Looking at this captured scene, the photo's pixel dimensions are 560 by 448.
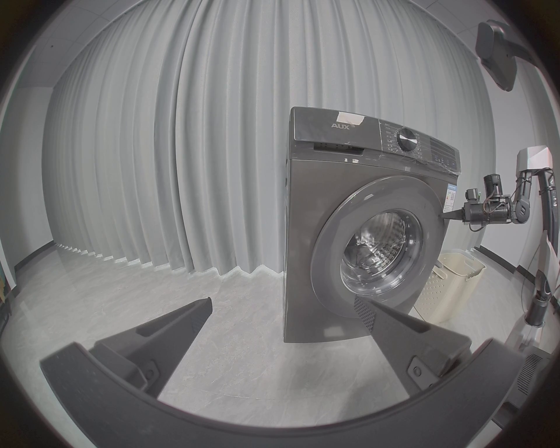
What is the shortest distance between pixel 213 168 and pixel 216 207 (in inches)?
9.22

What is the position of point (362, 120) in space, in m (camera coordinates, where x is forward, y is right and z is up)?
(0.285, 0.196, 0.242)

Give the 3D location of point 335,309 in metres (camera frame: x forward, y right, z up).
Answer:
(0.472, 0.199, -0.302)

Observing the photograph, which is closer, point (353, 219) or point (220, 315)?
point (353, 219)

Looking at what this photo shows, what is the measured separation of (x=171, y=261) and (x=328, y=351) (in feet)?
3.786

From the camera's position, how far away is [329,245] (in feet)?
1.193

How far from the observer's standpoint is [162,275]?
0.941 m

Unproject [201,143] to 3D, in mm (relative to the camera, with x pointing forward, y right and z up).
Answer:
(751, -442, 458)

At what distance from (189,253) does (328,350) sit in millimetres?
1012

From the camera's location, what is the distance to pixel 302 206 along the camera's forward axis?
358 millimetres

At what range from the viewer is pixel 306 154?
0.317 meters

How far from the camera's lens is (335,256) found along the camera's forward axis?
0.401 metres

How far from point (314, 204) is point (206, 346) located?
0.739 metres

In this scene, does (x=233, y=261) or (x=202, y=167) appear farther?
(x=233, y=261)

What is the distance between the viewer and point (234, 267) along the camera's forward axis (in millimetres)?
1083

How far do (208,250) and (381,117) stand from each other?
1.443 m

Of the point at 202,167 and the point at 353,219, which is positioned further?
the point at 202,167

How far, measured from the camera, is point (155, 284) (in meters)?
0.844

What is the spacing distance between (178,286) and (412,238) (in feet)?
4.166

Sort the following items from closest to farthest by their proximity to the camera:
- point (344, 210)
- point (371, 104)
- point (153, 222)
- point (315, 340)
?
point (344, 210), point (315, 340), point (371, 104), point (153, 222)

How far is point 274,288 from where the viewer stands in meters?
0.911

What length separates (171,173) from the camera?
0.757 meters

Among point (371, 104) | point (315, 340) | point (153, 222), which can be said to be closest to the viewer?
point (315, 340)
